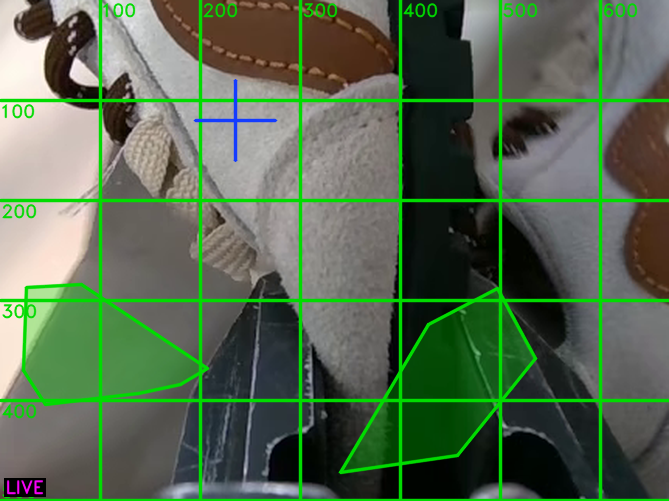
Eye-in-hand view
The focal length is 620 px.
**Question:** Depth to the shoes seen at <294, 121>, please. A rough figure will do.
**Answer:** 8 centimetres

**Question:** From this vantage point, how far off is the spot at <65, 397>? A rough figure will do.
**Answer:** 13 centimetres

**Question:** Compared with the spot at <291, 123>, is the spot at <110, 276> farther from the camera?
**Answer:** Yep

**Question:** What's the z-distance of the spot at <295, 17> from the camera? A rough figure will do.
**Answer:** 8 centimetres

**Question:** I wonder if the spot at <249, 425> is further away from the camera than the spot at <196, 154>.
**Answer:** Nope

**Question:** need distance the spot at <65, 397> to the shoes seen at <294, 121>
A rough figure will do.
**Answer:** 9 centimetres

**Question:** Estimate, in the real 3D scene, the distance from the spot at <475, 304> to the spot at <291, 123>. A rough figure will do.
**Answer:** 3 centimetres

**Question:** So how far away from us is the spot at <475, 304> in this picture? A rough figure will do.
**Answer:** 8 centimetres

